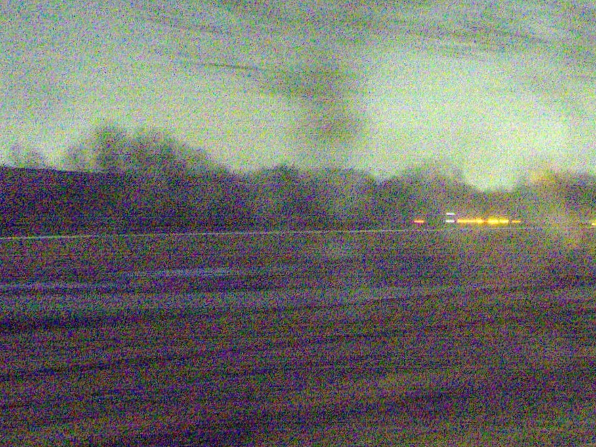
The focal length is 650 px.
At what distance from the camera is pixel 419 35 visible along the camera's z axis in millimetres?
7261

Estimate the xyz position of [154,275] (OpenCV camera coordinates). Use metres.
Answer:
(-0.75, 0.26, 3.65)

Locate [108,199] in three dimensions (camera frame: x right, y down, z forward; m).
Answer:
(-17.68, -2.35, 65.31)

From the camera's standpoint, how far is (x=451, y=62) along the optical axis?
25.3 ft

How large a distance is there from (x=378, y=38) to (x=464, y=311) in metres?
11.8

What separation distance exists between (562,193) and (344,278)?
7884mm

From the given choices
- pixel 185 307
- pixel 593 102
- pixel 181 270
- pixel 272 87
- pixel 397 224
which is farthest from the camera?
pixel 185 307

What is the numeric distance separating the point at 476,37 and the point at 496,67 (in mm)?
3675

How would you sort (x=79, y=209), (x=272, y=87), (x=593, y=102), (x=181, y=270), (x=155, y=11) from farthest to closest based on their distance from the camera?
(x=79, y=209) → (x=593, y=102) → (x=272, y=87) → (x=155, y=11) → (x=181, y=270)

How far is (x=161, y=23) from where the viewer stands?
23.7 ft

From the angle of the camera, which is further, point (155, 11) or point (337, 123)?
point (337, 123)

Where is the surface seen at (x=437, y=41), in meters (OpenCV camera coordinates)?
(1.62, -2.05, 7.31)

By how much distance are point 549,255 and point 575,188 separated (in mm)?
6766

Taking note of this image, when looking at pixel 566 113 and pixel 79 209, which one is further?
pixel 79 209

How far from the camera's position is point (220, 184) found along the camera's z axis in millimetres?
54963

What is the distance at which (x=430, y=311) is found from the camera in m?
17.9

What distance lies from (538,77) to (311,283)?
5128 mm

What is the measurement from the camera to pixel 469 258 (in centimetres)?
437

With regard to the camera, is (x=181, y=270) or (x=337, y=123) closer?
(x=181, y=270)

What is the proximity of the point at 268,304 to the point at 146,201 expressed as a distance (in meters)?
47.6

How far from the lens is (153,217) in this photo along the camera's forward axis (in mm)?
56923

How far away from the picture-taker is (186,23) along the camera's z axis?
7297 millimetres

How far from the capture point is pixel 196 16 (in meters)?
7.37
